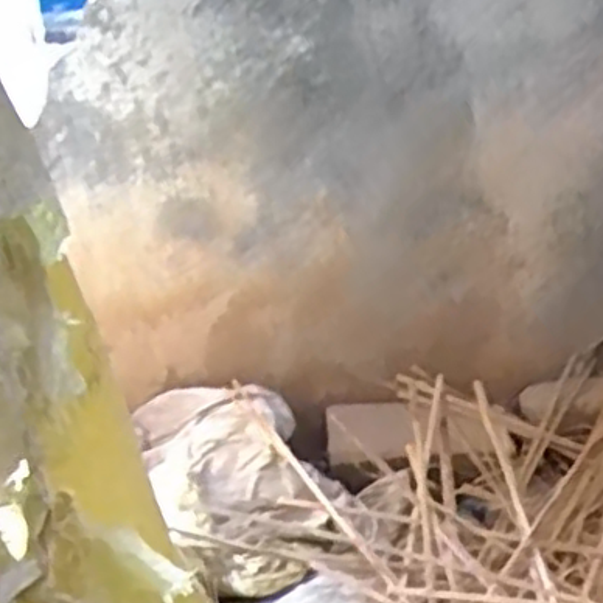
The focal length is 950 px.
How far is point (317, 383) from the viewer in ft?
5.347

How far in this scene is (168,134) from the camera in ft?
4.805

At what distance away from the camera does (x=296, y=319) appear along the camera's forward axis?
1.572 metres

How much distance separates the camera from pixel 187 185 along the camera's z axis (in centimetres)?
148.4

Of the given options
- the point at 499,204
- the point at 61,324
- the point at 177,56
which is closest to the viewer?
the point at 61,324

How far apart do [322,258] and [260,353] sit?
0.199 metres

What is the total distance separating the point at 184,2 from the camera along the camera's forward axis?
4.623 feet

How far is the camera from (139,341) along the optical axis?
1.585 meters

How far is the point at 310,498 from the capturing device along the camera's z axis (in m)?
1.339

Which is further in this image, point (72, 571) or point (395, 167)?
point (395, 167)

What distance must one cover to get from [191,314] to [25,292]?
0.883 meters

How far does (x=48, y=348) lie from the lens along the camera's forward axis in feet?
2.199

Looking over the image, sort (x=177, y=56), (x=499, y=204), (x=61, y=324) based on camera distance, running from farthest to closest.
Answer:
(x=499, y=204) > (x=177, y=56) > (x=61, y=324)

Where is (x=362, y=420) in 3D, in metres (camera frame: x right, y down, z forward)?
(0.096, 0.185, 1.486)

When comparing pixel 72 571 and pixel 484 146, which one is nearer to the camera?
pixel 72 571

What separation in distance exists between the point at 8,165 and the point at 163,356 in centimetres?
93.1

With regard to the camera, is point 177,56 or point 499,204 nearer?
point 177,56

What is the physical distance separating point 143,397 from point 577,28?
913 mm

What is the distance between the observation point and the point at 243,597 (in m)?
1.185

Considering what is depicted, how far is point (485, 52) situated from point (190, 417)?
72.6cm

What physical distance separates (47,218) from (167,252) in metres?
0.794

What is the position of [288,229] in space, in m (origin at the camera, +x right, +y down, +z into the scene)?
(-0.021, -0.115, 1.506)

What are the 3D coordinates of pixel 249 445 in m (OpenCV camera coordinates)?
(-0.076, 0.210, 1.402)
